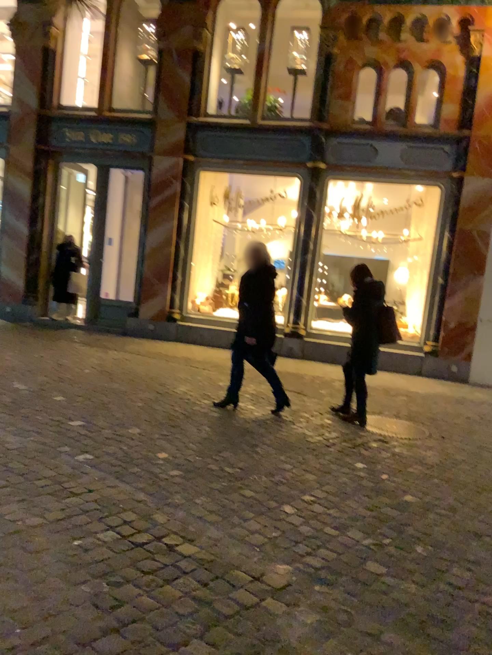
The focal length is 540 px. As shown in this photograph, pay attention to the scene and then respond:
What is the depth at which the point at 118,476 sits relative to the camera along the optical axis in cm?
322

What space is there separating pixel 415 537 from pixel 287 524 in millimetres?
667

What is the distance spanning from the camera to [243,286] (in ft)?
15.8

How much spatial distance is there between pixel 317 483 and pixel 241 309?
1854 millimetres

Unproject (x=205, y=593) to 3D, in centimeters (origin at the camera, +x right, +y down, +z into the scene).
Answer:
(-16, 109, 216)

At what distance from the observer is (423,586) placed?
2393 millimetres

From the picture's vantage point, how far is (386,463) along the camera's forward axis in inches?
154

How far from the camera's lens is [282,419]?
15.5 feet

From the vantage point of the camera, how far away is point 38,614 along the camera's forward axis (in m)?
1.91

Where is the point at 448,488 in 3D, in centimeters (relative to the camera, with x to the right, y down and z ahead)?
(132, 110, 354)

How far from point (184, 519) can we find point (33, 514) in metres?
0.73

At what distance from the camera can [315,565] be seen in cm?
247

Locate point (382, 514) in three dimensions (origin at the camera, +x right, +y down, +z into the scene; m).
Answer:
(0.77, 1.09, 3.05)

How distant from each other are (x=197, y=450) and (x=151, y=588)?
1689 mm

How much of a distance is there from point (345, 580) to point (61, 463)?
1844mm

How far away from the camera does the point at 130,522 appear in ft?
8.76

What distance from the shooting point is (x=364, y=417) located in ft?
16.3
